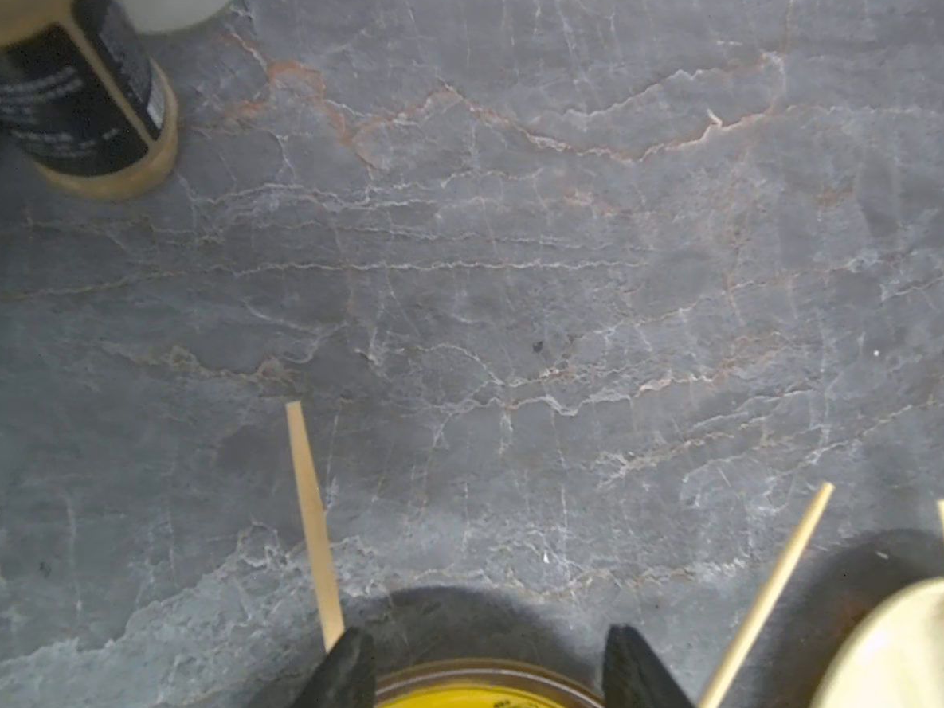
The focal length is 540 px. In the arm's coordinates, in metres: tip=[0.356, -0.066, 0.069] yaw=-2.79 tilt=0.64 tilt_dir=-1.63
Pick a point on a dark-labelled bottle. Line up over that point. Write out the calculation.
Dark-labelled bottle: pixel (60, 62)
Spot straight below the gripper: (425, 555)
Gap right in the image: about -0.075 m
Gap up in the image: about 0.096 m
Image right, in the arm's axes = (cos(yaw), sin(yaw)) = (cos(-2.79), sin(-2.79)) = (-0.939, -0.344)
Image up, in the arm's axes = (-sin(yaw), cos(yaw)) = (0.344, -0.939)
Move = gap right * image right + gap up * image up = -0.075 * (-0.939, -0.344) + 0.096 * (0.344, -0.939) = (0.103, -0.064) m
Goal = tip + move = (0.356, -0.066) + (0.103, -0.064) = (0.459, -0.130) m
Length of the move = sqrt(0.103^2 + (-0.064)^2) = 0.121 m
Lined up to begin with (within 0.02 m)? 0.121 >= 0.02, so no
